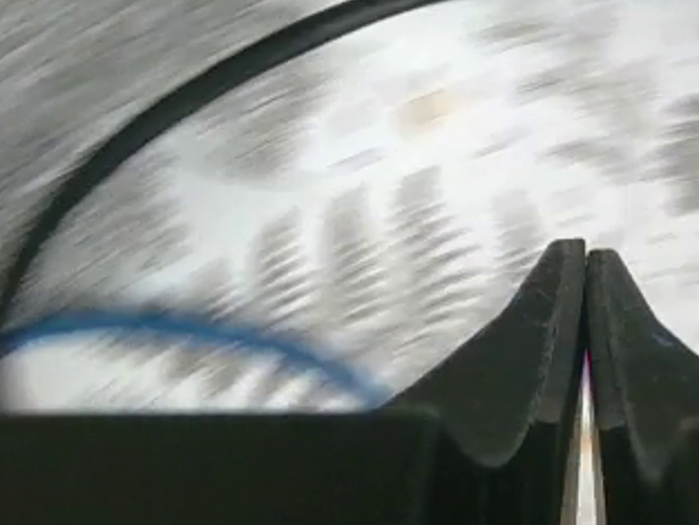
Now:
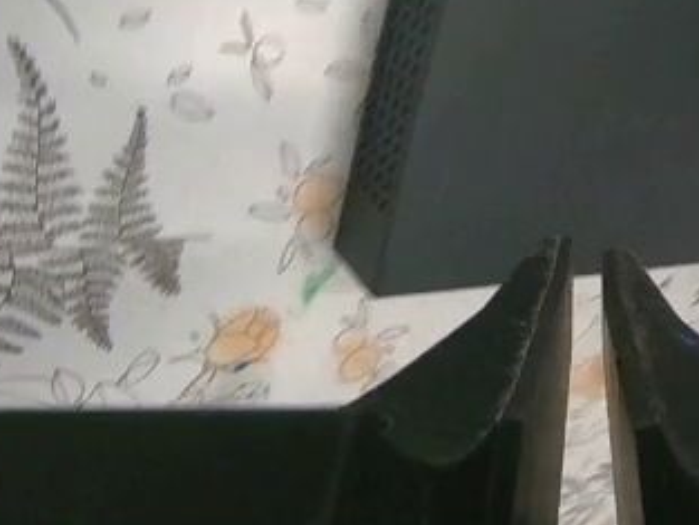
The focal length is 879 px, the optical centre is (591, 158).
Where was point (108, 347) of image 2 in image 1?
hidden
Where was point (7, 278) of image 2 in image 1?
hidden
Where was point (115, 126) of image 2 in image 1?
hidden
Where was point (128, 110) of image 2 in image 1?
hidden
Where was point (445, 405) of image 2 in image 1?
on the gripper
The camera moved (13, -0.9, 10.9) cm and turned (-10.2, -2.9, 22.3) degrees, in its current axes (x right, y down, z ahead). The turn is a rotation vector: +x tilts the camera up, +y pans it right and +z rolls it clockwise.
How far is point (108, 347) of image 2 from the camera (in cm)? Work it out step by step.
Match in image 1: hidden, so can't triangulate
Depth ≈ 20.6 cm
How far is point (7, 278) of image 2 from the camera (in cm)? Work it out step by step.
Match in image 1: hidden, so can't triangulate
Depth ≈ 18.5 cm
